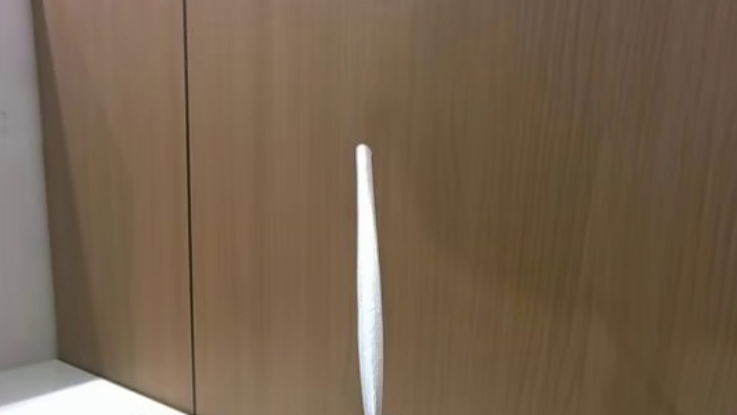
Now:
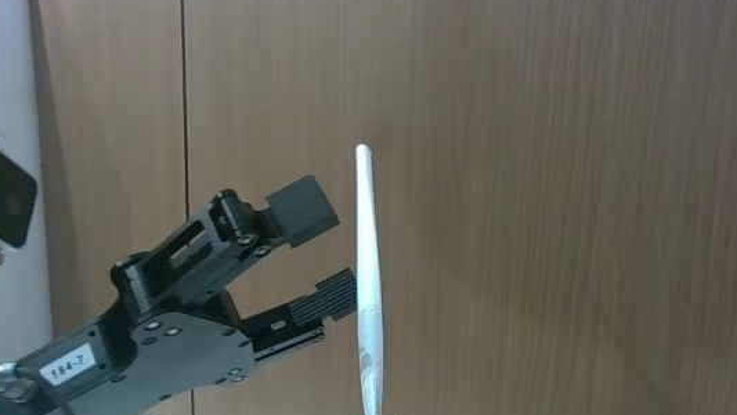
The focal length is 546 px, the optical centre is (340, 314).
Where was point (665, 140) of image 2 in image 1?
[659, 122]
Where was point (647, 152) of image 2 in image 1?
[642, 135]
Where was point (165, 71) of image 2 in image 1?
[166, 51]
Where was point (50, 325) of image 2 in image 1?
[52, 302]
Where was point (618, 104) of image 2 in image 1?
[614, 86]
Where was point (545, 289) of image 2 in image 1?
[540, 269]
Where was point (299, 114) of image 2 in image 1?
[300, 94]
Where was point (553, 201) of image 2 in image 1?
[549, 182]
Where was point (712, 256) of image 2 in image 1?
[702, 237]
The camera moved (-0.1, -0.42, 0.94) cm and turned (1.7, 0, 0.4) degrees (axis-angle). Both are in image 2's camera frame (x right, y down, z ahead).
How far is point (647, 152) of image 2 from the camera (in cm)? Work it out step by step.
Match in image 1: (642, 135)
Lens distortion: small
Corrected for the turn = (642, 135) rotated by (-1.7, 0, -0.4) degrees = (638, 151)
Parallax in x = 638 - 647 = -9 px, too small to triangulate
Depth by eye ≈ 33.7 cm
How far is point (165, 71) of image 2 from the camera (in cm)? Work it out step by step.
Match in image 1: (166, 51)
Lens distortion: small
Corrected for the turn = (166, 51) rotated by (-1.7, 0, -0.4) degrees = (167, 72)
Parallax in x = 167 - 165 = 2 px, too small to triangulate
Depth by eye ≈ 60.4 cm
